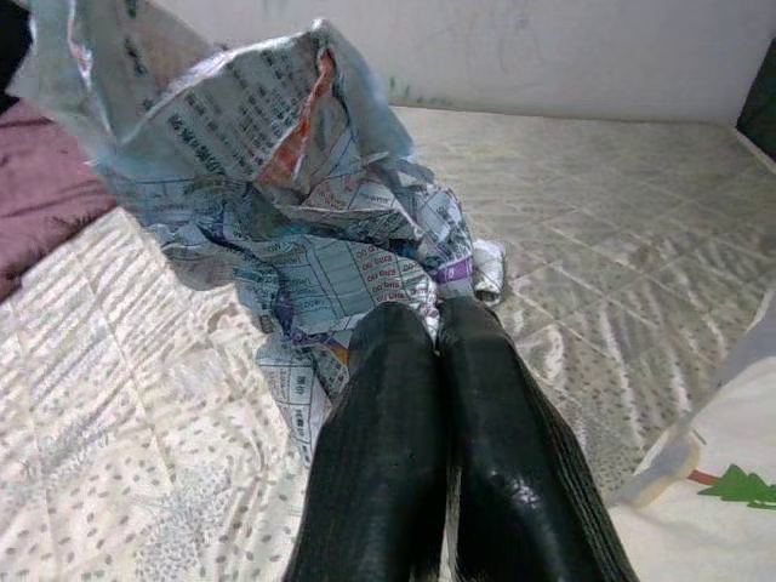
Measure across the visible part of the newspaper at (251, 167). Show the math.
Real size: about 5.3 cm
Edges: (159, 240), (370, 75)
Apparent size = sqrt((370 - 159)^2 + (240 - 75)^2) = 268 px
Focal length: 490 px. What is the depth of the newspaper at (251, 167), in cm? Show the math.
Distance = focal length * real size / apparent size = 490 * 5.3 / 268 = 9.7 cm
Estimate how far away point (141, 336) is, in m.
0.62
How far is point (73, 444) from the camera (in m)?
0.50
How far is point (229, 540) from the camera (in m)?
0.42
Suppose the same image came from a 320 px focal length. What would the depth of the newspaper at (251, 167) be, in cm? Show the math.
Distance = focal length * real size / apparent size = 320 * 5.3 / 268 = 6.3 cm
